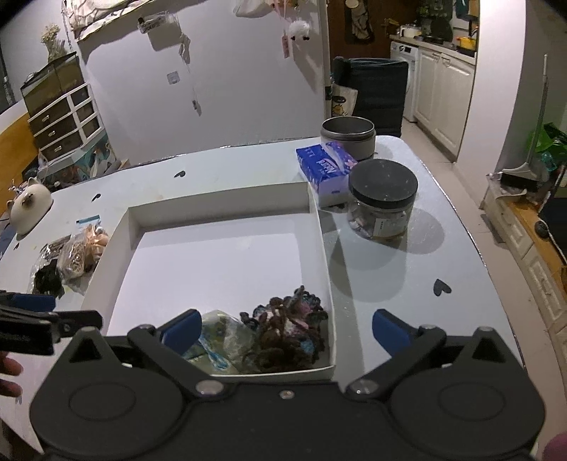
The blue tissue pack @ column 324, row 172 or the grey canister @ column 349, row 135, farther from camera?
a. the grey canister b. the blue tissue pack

a. the grey canister

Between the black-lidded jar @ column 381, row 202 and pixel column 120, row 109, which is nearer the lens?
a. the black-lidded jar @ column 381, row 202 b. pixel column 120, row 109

a. the black-lidded jar @ column 381, row 202

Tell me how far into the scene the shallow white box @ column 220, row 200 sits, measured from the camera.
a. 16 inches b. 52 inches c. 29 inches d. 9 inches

a. 16 inches

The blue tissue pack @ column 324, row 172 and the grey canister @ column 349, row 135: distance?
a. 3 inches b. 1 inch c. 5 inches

c. 5 inches

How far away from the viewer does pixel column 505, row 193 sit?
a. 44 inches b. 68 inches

a. 44 inches

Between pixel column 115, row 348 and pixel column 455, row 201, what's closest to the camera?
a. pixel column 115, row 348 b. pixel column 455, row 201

a. pixel column 115, row 348

